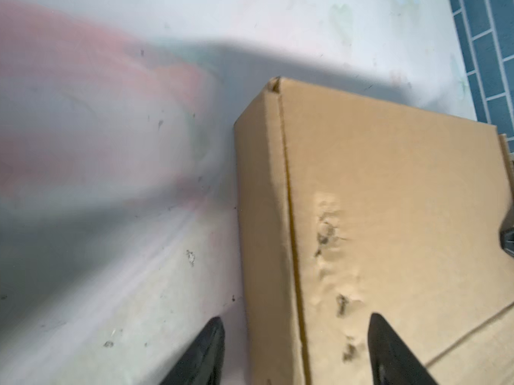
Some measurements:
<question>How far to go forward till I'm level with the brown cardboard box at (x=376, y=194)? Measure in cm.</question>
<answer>~7.6 centimeters</answer>
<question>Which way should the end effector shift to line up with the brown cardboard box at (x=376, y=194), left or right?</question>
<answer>Right</answer>
